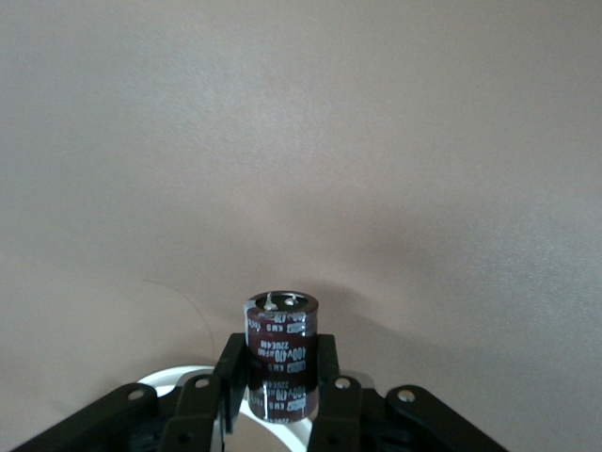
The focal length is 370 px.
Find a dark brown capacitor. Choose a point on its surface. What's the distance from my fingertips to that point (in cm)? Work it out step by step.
Where the fingertips would meet: pixel (281, 368), depth ≈ 16.4 cm
Dark brown capacitor: pixel (281, 344), depth ≈ 13.8 cm
Ahead = object depth - fingertip depth = 13.8 - 16.4 = -2.6 cm
Right of the fingertips ≈ 0.2 cm
Down from the fingertips ≈ -1.9 cm
Total distance = sqrt(ahead^2 + right^2 + down^2) = sqrt((-2.6)^2 + 0.2^2 + (-1.9)^2) = 3.2 cm
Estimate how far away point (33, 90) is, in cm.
21.1
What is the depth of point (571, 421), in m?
0.195
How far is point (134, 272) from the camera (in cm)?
21.9
